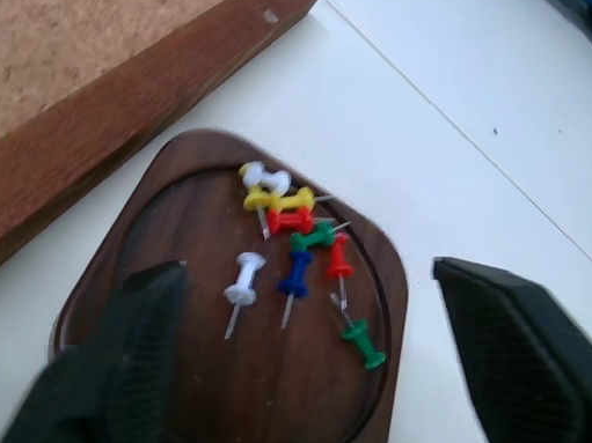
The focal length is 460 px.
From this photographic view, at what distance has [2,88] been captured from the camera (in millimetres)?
111

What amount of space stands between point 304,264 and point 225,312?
32 millimetres

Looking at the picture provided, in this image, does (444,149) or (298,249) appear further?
(444,149)

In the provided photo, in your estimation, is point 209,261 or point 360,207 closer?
point 209,261

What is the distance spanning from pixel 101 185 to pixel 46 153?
0.02 metres

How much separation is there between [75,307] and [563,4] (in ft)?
1.83

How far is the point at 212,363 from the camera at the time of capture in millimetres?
119

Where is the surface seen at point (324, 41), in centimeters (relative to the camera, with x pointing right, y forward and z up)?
(1.4, 22.2, 8.7)

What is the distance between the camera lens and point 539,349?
0.221 feet

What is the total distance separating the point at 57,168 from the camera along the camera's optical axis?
110mm

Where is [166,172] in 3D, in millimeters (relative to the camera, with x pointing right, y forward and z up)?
(-38, 130, 14)

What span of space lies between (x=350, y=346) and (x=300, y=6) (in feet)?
0.47

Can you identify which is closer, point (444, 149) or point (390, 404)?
point (390, 404)

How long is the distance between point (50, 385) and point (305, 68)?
17.5 centimetres

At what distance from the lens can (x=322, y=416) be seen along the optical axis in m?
0.13

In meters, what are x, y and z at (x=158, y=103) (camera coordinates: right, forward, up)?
(-0.042, 0.137, 0.036)

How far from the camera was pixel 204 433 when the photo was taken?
10.9 cm

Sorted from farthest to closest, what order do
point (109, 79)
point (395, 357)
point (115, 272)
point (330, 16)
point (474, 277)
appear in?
point (330, 16) → point (395, 357) → point (109, 79) → point (115, 272) → point (474, 277)

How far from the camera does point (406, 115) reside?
0.774ft

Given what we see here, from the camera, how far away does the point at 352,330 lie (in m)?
0.15

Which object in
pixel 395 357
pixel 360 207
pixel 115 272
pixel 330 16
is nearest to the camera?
pixel 115 272

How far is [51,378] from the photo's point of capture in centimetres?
6.0
